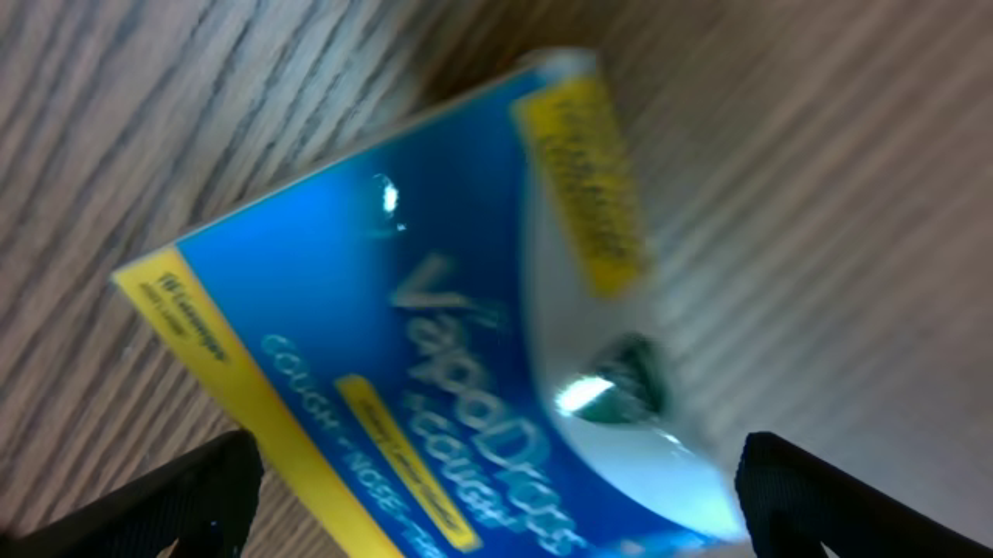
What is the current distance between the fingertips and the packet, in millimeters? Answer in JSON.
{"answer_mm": 35}

